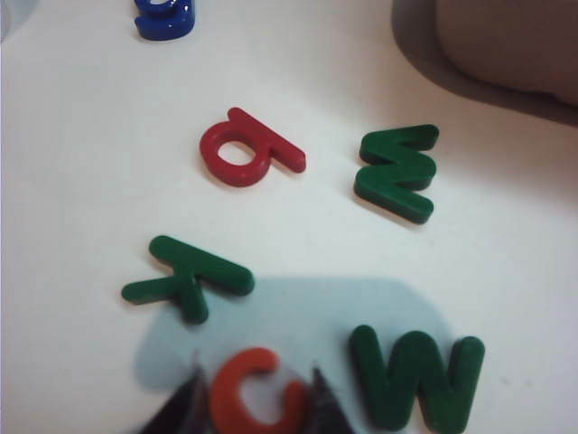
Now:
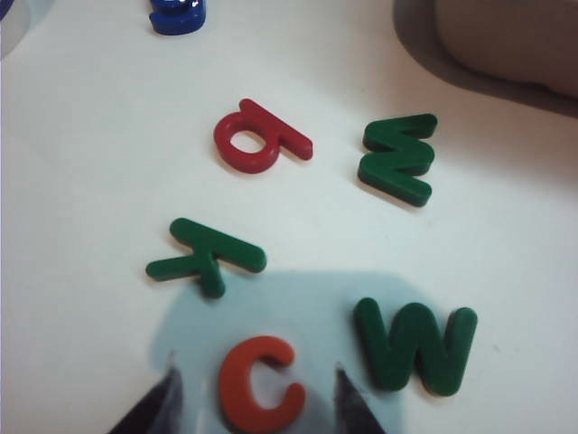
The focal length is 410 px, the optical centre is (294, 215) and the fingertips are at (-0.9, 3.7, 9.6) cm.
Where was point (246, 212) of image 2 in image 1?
[233, 228]
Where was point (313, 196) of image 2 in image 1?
[306, 212]
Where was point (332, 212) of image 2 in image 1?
[326, 230]
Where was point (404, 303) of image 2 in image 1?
[403, 331]
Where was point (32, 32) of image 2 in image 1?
[14, 33]
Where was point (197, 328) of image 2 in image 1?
[177, 357]
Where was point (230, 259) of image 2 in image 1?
[214, 281]
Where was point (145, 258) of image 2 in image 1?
[122, 280]
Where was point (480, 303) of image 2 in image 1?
[485, 331]
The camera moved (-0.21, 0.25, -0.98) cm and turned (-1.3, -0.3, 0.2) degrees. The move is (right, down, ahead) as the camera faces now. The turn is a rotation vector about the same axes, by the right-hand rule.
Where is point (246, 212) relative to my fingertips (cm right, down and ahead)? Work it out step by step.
Match in image 1: (233, 228)
Lens distortion: small
Without the rotation = (233, 228) rotated by (1.3, 0.3, -0.2) degrees = (235, 219)
Parallax in x = 235 - 246 = -11 px
Pixels from centre = 235 - 294 = -59 px
Depth = (focal length * move right - pixels from centre * move ahead) / parallax = (410 * (-0.21) - (-59) * (-0.98)) / (-11) = (-86.1 - 57.82) / (-11) = -143.92 / (-11) = 13.1 cm
Right of the camera = (x - centre x) * depth / focal length = (246 - 294) * 13.1 / 410 = -1.5 cm
Down from the camera = (y - centre y) * depth / focal length = (212 - 215) * 13.1 / 410 = -0.1 cm
From the fingertips = (right, down, depth) - fingertips = (-1.5, -0.1, 13.1) - (-0.9, 3.7, 9.6) = (-0.6, -3.8, 3.5) cm
Between the fingers? no
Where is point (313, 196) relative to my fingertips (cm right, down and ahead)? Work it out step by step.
Match in image 1: (306, 212)
Lens distortion: small
Without the rotation = (306, 212) rotated by (1.3, 0.3, -0.2) degrees = (308, 203)
Parallax in y = 203 - 196 = 7 px, too small to triangulate
Depth ~ 13.5 cm
Right of the camera = (x - centre x) * depth / focal length = (313 - 294) * 13.5 / 410 = 0.6 cm
Down from the camera = (y - centre y) * depth / focal length = (196 - 215) * 13.5 / 410 = -0.6 cm
From the fingertips = (right, down, depth) - fingertips = (0.6, -0.6, 13.5) - (-0.9, 3.7, 9.6) = (1.5, -4.3, 3.9) cm
Between the fingers? no
